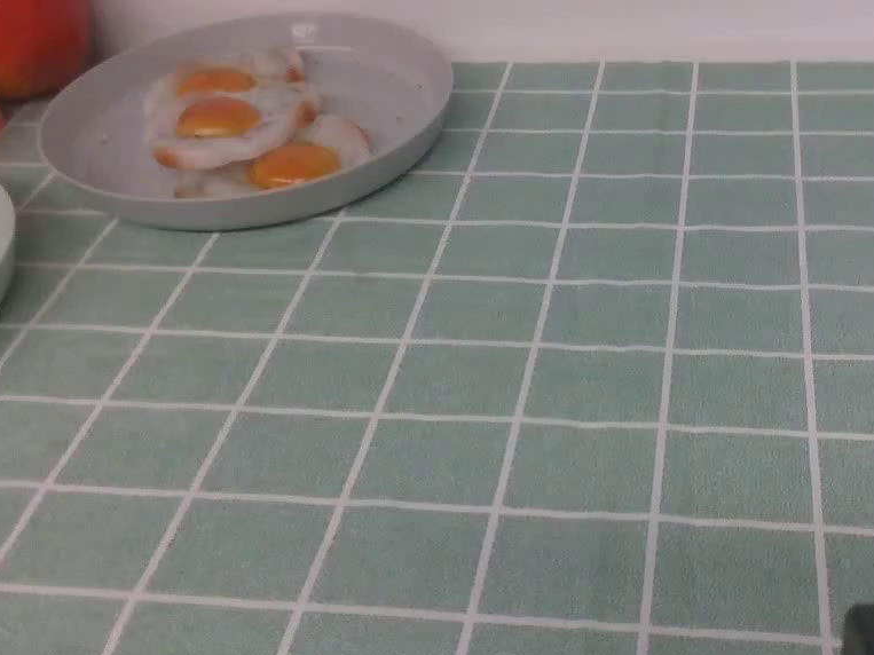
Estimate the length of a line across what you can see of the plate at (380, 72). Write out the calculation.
Physical span ≈ 18.6 cm
Opposite edges: (45, 156), (451, 89)
Apparent span = √((451 − 45)² + (156 − 89)²) = 411 px
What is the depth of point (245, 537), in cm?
31.5
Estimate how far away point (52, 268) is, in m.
0.429
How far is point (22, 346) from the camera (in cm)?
39.0
